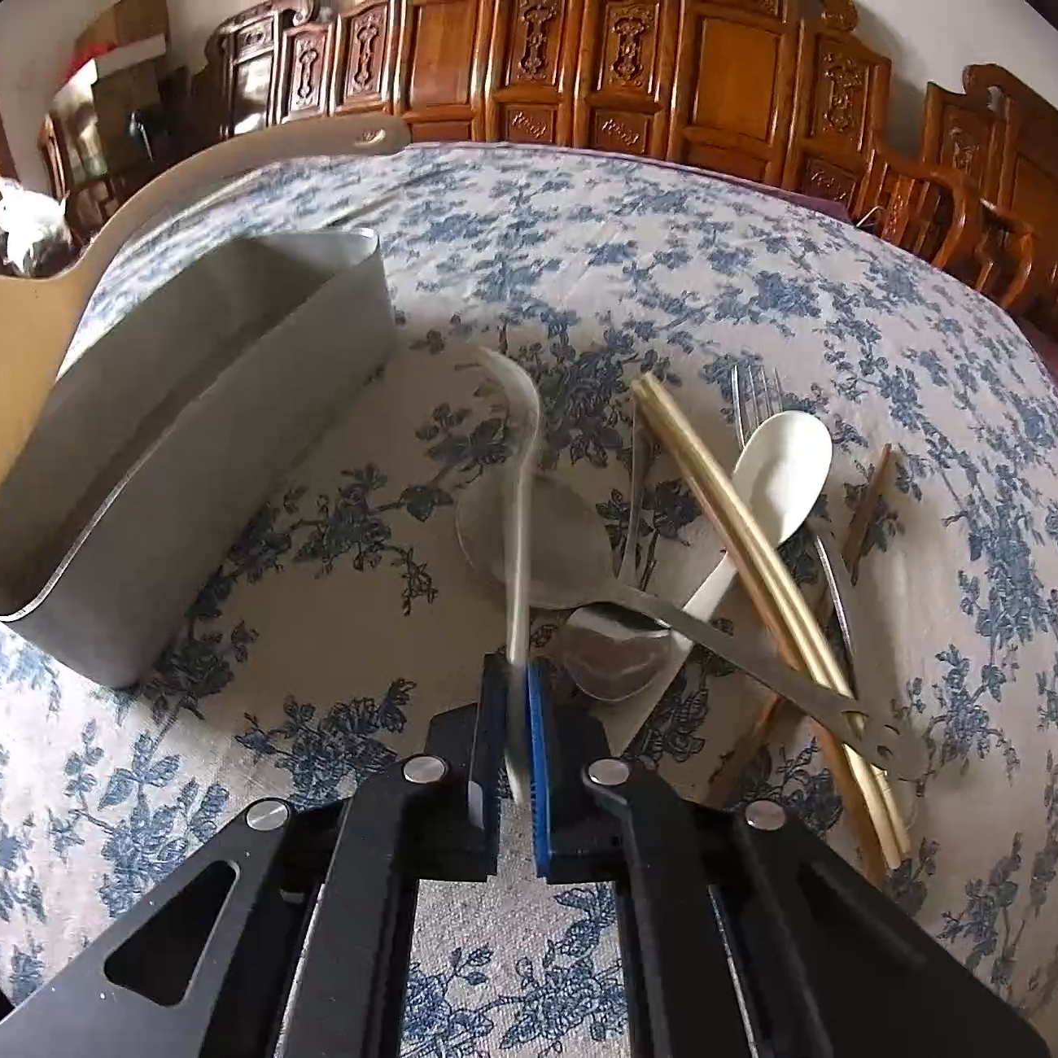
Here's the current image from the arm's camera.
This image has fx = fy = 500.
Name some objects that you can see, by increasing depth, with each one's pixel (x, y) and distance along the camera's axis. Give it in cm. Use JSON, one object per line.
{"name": "wooden chopstick", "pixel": [778, 601], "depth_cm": 13.5}
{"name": "white plastic spoon", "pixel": [781, 472], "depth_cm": 16.1}
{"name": "metal fork", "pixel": [765, 394], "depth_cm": 20.0}

